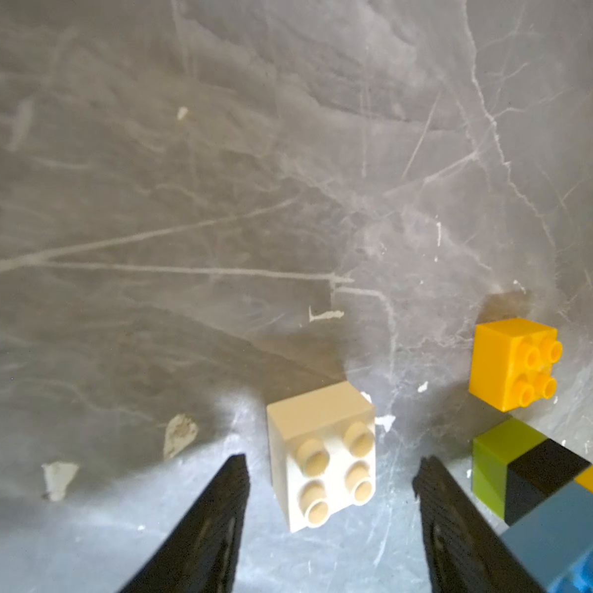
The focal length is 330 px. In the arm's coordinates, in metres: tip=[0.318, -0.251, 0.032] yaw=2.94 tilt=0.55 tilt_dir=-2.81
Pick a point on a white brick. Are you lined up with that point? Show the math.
White brick: at (323, 456)
Going straight down, the gripper lands at: (320, 466)
Gap right in the picture ≈ 0.001 m
Gap up in the picture ≈ 0.002 m
Picture right, in the arm's axes = (cos(yaw), sin(yaw)) = (cos(2.94), sin(2.94)) = (-0.980, 0.200)
Picture up, in the arm's axes = (-sin(yaw), cos(yaw)) = (-0.200, -0.980)
Move = gap right * picture right + gap up * picture up = 0.001 * (-0.980, 0.200) + 0.002 * (-0.200, -0.980) = (-0.001, -0.002) m
New position = tip + move = (0.318, -0.251) + (-0.001, -0.002) = (0.317, -0.253) m
Distance to move = sqrt((-0.001)^2 + (-0.002)^2) = 0.002 m
Lined up (within 0.02 m)? 0.002 < 0.02, so yes
